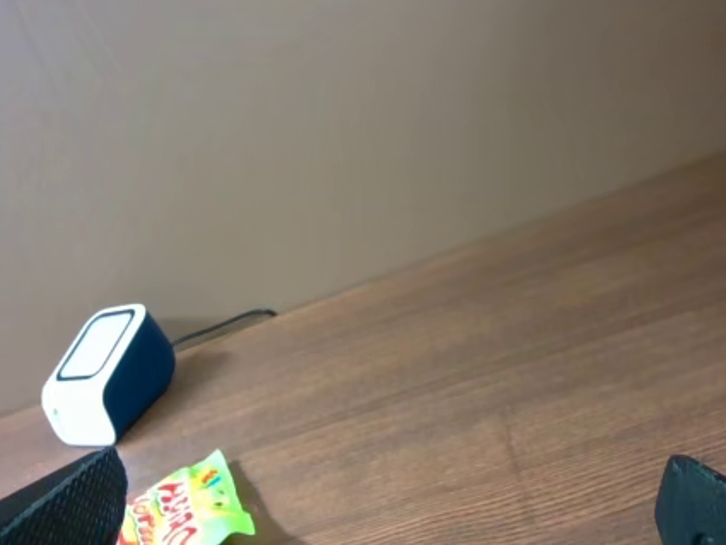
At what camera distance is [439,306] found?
0.530 meters

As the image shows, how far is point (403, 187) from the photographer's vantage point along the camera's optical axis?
1.968ft

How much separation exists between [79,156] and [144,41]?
13.5 cm

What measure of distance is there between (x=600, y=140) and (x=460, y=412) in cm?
36.5

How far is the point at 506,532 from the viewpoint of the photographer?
0.948 ft

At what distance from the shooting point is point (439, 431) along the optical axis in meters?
0.378

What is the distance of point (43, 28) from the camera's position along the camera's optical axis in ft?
1.706

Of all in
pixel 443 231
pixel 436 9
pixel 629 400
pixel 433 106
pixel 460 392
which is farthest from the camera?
pixel 443 231

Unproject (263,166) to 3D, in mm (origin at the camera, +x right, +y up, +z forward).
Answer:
(-102, 110, 584)

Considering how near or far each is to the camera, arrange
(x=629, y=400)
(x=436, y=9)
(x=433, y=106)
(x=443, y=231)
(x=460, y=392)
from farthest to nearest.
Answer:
(x=443, y=231), (x=433, y=106), (x=436, y=9), (x=460, y=392), (x=629, y=400)

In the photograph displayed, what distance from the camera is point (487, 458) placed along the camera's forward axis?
33.9 centimetres

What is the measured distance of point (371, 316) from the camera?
1.848ft

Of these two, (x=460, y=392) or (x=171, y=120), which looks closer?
(x=460, y=392)

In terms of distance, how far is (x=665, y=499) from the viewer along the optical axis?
90mm

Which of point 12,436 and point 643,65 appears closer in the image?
point 643,65

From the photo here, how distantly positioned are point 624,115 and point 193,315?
0.528 metres

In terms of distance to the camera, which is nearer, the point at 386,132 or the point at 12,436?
the point at 386,132

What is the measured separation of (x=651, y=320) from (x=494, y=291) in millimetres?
152

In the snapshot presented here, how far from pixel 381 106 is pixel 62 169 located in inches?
13.01

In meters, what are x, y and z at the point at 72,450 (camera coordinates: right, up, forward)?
(-0.281, -0.173, 0.549)

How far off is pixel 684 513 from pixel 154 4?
56.9 centimetres

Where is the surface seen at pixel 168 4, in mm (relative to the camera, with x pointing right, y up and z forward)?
(-178, 246, 516)

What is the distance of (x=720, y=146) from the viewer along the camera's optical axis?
595 mm
